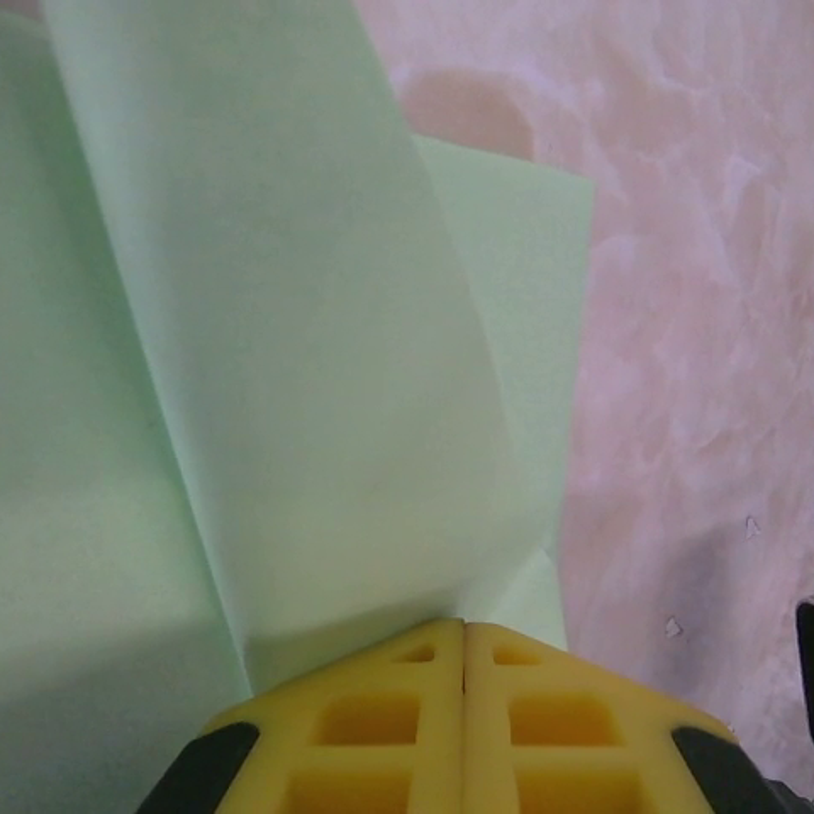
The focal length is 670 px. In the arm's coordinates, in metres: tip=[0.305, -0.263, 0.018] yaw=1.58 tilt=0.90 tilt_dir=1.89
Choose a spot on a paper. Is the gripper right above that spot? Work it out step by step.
Paper: pixel (265, 338)
Where the gripper would land: (439, 644)
Offset right in the image ≈ -0.028 m
Offset up in the image ≈ 0.046 m
Image right, in the arm's axes = (cos(yaw), sin(yaw)) = (cos(1.58), sin(1.58)) = (-0.009, 1.000)
Image up, in the arm's axes = (-sin(yaw), cos(yaw)) = (-1.000, -0.009)
Move = offset right × image right + offset up × image up = -0.028 × (-0.009, 1.000) + 0.046 × (-1.000, -0.009) = (-0.046, -0.028) m
Target = tip + move = (0.305, -0.263) + (-0.046, -0.028) = (0.259, -0.291) m
Length of the move = √((-0.046)² + (-0.028)²) = 0.054 m
Lined up (within 0.02 m)? 0.054 ≥ 0.02, so no
